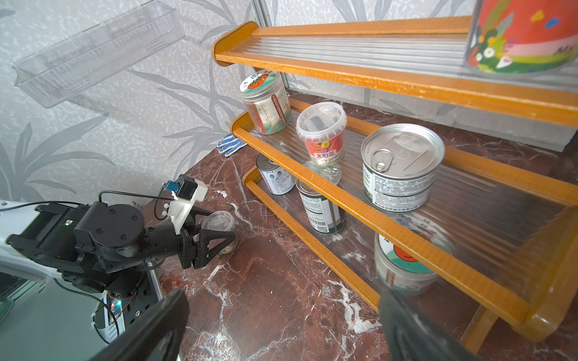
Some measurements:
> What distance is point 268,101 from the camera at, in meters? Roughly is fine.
Looks like 0.37m.
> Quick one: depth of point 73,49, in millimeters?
Estimated at 494mm.
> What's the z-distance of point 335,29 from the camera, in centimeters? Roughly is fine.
Maybe 26cm.
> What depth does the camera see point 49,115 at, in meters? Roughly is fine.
It's roughly 0.52m from the lens.
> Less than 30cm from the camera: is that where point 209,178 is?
nope
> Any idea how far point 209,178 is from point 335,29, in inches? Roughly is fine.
Around 20in, point to point.
